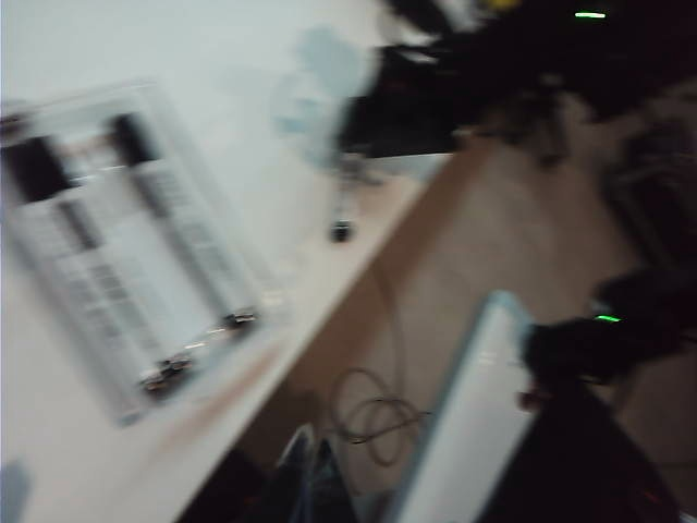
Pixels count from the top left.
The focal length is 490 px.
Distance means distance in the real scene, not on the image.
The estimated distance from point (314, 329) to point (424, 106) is 18.0 cm.
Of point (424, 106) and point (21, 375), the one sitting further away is point (424, 106).
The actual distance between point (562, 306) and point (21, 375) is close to 239.6 cm.
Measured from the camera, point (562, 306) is 234.1 cm away.
